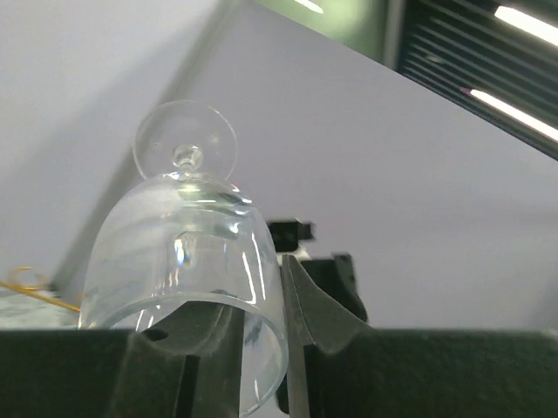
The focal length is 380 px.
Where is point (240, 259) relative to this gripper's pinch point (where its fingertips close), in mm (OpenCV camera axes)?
(-7, -4, -27)

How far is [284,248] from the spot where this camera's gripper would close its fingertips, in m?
0.298

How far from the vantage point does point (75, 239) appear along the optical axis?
40.21 inches

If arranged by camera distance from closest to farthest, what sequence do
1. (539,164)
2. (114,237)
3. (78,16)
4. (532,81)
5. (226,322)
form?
(226,322), (114,237), (78,16), (539,164), (532,81)

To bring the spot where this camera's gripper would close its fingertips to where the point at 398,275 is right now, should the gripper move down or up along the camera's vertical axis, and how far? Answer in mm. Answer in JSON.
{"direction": "down", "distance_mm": 127}

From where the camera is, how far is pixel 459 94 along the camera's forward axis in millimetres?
2892

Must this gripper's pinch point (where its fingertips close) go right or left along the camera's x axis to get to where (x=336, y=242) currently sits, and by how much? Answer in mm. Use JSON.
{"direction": "right", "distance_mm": 139}

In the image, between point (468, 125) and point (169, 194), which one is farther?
point (468, 125)

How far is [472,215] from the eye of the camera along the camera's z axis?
80.2 centimetres

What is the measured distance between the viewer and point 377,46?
9.025 ft

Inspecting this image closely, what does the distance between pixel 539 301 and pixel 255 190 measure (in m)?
0.653

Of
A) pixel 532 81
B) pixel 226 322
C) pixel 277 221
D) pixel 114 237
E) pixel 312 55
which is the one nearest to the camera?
pixel 226 322

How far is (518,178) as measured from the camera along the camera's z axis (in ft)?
2.576

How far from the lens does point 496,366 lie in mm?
32

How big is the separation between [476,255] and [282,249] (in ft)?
1.787

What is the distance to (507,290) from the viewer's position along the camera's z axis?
0.778 metres

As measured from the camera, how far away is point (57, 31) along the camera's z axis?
66.2cm

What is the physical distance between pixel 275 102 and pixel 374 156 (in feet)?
0.907

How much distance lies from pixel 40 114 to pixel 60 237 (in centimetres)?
38.1

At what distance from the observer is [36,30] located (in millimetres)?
633

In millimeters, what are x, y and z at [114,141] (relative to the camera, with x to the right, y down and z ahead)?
(-422, -173, 951)

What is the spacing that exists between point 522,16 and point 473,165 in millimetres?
1826

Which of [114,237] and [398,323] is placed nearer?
[114,237]

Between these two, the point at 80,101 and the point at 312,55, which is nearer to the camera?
the point at 80,101

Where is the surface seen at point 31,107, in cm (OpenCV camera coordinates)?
(-47.5, -19.5, 70.4)

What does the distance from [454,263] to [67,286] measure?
3.278 ft

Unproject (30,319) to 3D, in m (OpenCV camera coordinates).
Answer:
(-0.571, 0.253, 0.835)
